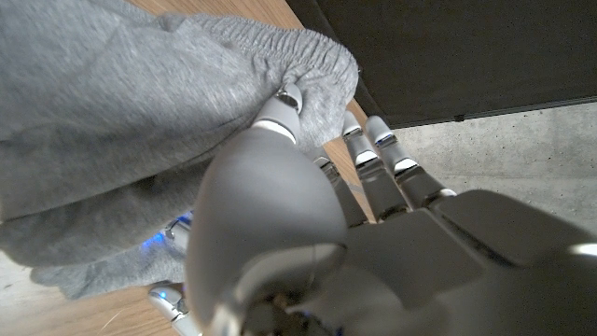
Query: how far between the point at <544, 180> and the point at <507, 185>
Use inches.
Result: 3.4 inches
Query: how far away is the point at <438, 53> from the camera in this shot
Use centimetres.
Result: 44.0 centimetres
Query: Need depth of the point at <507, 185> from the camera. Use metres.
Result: 0.715 metres
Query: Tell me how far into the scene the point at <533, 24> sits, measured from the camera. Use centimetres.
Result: 35.6 centimetres
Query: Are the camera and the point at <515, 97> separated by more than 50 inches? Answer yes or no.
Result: no
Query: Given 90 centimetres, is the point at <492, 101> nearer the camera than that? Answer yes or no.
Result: yes
